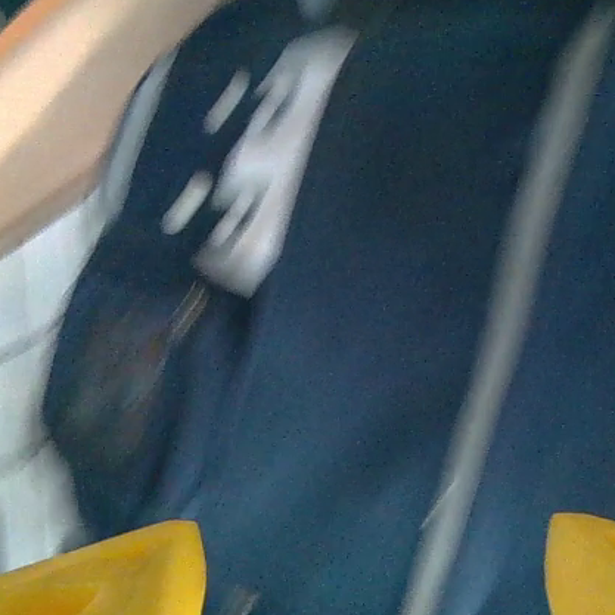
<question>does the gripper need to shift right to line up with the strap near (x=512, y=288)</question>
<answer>Yes.</answer>
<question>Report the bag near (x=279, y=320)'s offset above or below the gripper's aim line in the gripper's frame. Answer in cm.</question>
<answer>Down: 3.5 cm.</answer>
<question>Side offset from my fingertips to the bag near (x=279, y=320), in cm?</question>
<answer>Left: 3.7 cm.</answer>
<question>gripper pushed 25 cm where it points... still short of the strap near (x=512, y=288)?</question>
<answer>No.</answer>
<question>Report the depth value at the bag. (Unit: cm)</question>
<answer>~25.4 cm.</answer>
